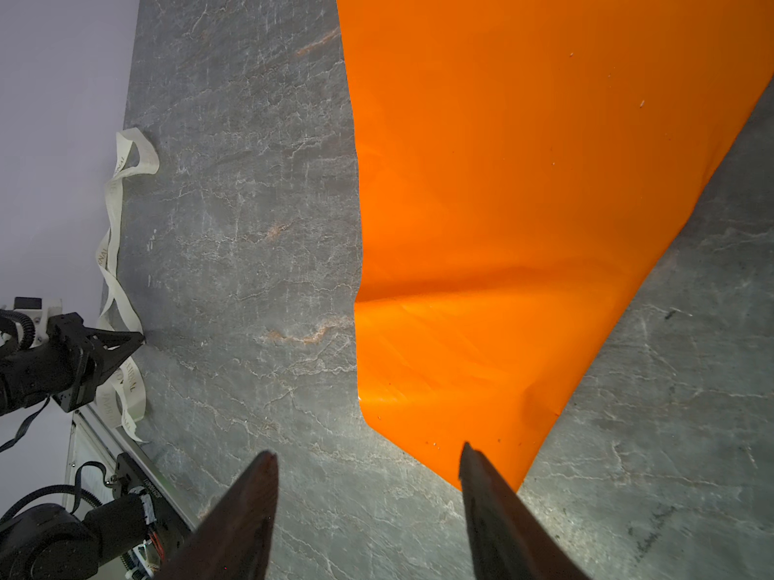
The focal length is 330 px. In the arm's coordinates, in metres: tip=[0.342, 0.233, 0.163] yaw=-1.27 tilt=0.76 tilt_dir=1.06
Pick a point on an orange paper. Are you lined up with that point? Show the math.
Orange paper: at (547, 123)
Where the gripper would land, going straight down: (465, 391)
Offset right in the image ≈ 0.042 m
Offset up in the image ≈ 0.138 m
Image right, in the arm's axes = (cos(yaw), sin(yaw)) = (cos(-1.27), sin(-1.27)) = (0.296, -0.955)
Image up, in the arm's axes = (-sin(yaw), cos(yaw)) = (0.955, 0.296)
Move = offset right × image right + offset up × image up = 0.042 × (0.296, -0.955) + 0.138 × (0.955, 0.296) = (0.144, 0.001) m
New position = tip + move = (0.342, 0.233) + (0.144, 0.001) = (0.486, 0.234) m
Length of the move = √(0.144² + 0.001²) = 0.144 m
Lined up (within 0.02 m)? 0.144 ≥ 0.02, so no
